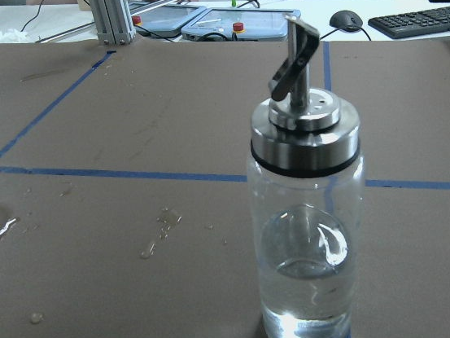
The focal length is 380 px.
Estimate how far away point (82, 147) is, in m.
0.455
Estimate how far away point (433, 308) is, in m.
0.269
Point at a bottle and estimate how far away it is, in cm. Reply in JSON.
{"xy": [306, 159], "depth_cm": 15.7}
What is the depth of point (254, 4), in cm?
125.8
